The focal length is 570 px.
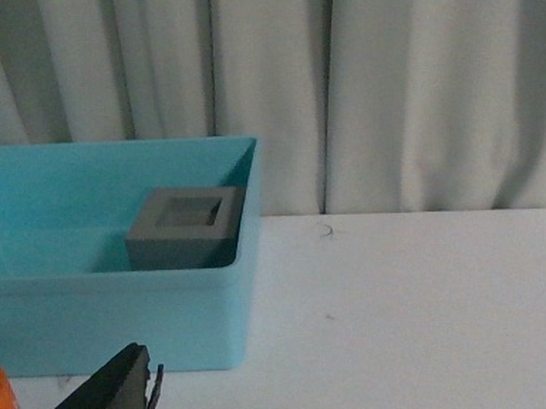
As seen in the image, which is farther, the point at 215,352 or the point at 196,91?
the point at 196,91

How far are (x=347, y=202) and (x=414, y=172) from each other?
0.266 ft

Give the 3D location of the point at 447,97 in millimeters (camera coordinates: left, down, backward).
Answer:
(-178, -109, -570)

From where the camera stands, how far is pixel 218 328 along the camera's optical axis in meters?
0.42

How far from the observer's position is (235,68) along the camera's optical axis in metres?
0.56

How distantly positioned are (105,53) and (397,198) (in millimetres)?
337

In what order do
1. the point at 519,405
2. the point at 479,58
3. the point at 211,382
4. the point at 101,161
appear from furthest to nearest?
1. the point at 101,161
2. the point at 479,58
3. the point at 211,382
4. the point at 519,405

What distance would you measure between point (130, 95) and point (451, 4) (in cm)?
32.2

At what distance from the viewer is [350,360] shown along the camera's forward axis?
1.467 ft

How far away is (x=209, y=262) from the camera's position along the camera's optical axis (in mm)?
465

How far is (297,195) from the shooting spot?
0.64m

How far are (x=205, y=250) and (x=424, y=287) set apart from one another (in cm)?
20.8

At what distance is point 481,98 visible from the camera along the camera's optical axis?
56.5cm

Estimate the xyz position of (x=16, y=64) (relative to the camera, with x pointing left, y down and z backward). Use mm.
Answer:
(254, -139, -580)

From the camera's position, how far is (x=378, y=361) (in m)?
0.44

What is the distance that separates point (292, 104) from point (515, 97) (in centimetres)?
23.0

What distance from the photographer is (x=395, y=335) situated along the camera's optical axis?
46.8cm

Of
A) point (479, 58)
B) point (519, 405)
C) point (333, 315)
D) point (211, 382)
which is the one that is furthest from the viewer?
point (479, 58)

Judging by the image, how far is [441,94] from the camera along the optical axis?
56.8 cm

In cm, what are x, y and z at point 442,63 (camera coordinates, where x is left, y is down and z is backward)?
(-16.7, -13.9, -54.9)

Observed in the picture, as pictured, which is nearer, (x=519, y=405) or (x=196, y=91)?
(x=519, y=405)

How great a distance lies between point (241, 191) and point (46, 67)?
0.773 feet
